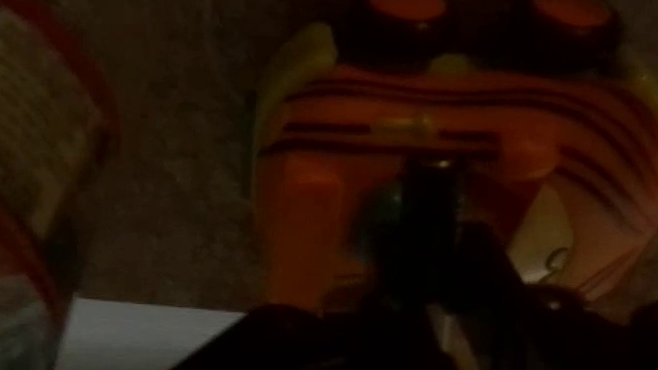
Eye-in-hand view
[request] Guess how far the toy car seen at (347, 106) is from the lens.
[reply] The picture puts the toy car seen at (347, 106) at a depth of 18.2 centimetres.
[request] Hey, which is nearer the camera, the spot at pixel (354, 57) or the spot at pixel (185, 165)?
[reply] Looking at the spot at pixel (354, 57) and the spot at pixel (185, 165), the camera sits closer to the spot at pixel (354, 57).
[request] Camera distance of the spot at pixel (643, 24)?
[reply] From the lens, the spot at pixel (643, 24) is about 21.3 centimetres away.
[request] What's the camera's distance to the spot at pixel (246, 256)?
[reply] Along the camera's viewing axis, the spot at pixel (246, 256) is 27.1 centimetres out.
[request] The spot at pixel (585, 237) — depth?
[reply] The spot at pixel (585, 237) sits 18.5 centimetres from the camera.
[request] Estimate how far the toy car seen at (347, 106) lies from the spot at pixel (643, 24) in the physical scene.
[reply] In the real scene, the spot at pixel (643, 24) and the toy car seen at (347, 106) are separated by 9.6 centimetres, point to point.
